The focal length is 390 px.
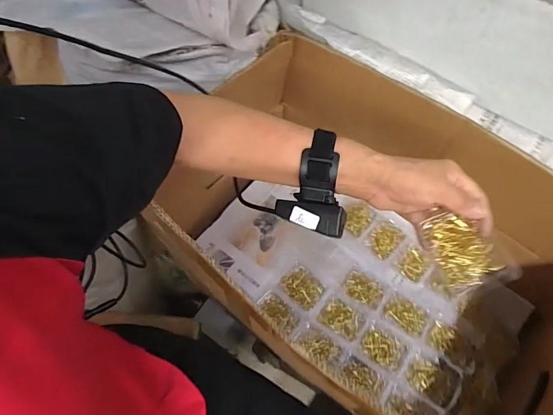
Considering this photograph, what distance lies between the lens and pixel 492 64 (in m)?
0.540

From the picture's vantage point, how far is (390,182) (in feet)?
1.176

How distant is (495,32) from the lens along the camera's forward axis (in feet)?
1.655

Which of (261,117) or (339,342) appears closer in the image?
(261,117)

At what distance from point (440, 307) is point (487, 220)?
34.8 centimetres

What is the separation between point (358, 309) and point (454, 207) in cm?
35.6

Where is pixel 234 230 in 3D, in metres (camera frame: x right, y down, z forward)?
(-0.078, 0.043, 0.750)

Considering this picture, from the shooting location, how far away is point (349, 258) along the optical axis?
0.717 metres

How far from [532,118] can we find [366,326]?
41.8 centimetres

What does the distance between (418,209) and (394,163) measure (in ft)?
0.270

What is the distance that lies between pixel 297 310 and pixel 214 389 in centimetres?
20.5

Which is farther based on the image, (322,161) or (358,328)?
(358,328)

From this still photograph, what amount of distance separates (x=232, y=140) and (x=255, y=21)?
288 mm

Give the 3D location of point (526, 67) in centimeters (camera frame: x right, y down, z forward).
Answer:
(34.5, -19.3, 51.3)

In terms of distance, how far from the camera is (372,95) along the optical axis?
55.7 centimetres

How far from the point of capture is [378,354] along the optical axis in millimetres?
629

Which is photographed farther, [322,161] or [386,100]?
[386,100]

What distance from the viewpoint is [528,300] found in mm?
663

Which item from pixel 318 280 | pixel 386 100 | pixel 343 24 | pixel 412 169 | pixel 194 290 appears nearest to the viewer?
pixel 412 169

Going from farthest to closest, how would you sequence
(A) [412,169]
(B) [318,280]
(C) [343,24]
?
(B) [318,280]
(C) [343,24]
(A) [412,169]

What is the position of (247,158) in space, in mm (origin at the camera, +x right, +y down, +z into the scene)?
(-26, -45, 364)

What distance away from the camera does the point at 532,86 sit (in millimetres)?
525

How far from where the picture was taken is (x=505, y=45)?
51.0cm
